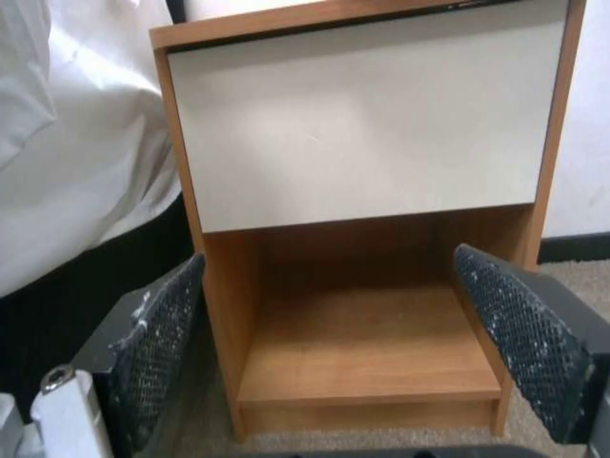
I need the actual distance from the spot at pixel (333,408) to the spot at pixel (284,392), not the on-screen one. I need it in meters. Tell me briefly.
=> 0.078 metres or so.
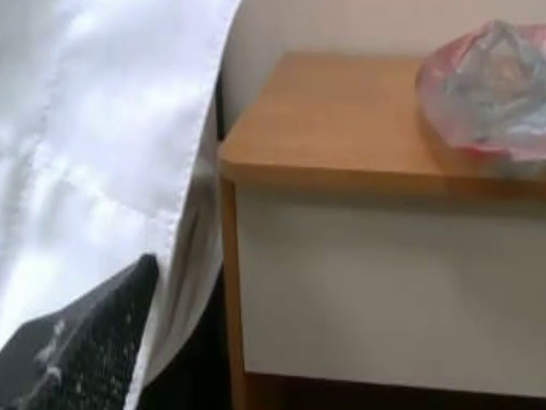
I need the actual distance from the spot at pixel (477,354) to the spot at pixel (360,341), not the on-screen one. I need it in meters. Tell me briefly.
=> 0.104 metres or so.
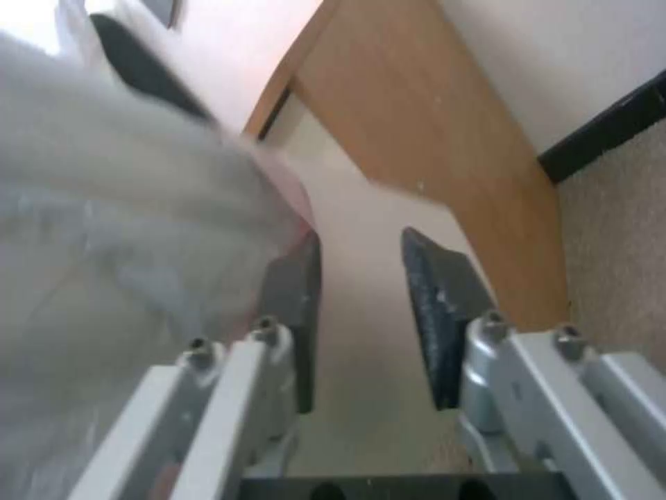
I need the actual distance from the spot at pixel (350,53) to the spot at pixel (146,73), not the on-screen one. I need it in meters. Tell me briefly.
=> 0.617 metres or so.
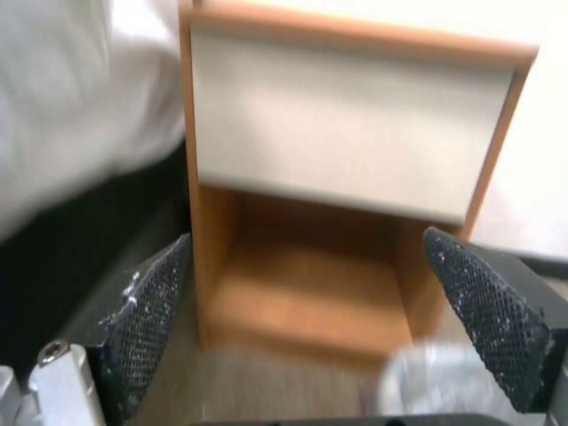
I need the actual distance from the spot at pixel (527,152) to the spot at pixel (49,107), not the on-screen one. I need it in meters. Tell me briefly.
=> 0.878 metres or so.
